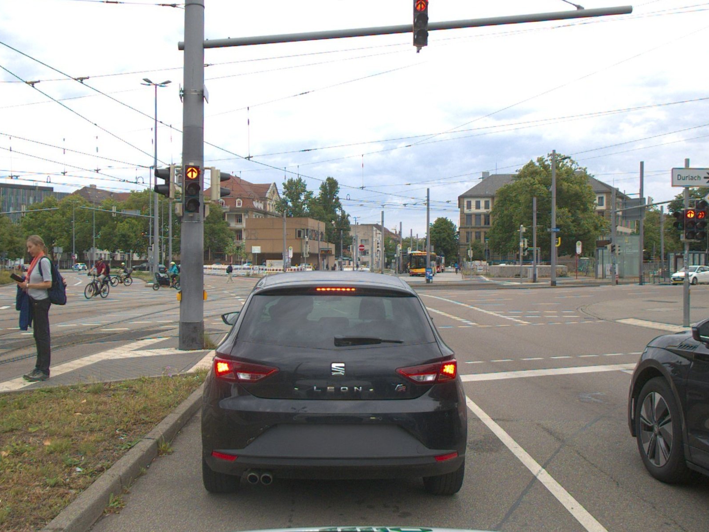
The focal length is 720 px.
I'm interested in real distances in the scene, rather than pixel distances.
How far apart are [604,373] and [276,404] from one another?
26.2ft

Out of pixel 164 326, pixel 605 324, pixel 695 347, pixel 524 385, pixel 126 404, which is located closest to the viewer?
pixel 695 347

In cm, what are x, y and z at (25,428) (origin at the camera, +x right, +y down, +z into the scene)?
(-285, 134, 614)

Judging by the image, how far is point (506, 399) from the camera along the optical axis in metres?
8.55

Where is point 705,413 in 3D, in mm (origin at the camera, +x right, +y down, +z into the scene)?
(2251, 904, 4649)

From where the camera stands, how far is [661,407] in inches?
212

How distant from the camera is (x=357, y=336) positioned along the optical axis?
427cm

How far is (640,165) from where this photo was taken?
55.9 m

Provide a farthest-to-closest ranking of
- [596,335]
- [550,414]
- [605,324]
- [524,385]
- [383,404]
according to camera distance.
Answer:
[605,324] > [596,335] > [524,385] > [550,414] > [383,404]

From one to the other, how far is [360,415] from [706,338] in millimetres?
2294

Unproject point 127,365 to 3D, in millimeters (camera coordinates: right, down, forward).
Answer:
(-3477, 1447, 10876)

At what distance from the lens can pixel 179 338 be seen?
15.1 metres

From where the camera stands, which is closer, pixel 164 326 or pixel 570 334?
pixel 570 334

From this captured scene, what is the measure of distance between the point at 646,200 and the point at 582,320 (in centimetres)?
3408

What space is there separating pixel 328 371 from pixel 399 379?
46 centimetres

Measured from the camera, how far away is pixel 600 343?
15528mm

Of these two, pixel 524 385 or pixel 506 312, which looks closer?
pixel 524 385

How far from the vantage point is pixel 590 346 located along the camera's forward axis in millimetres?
15086

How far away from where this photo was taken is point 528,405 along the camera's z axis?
320 inches

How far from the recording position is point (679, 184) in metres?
20.2

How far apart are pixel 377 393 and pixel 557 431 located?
10.8 ft

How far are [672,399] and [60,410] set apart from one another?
5522 mm

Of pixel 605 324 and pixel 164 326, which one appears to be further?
pixel 605 324
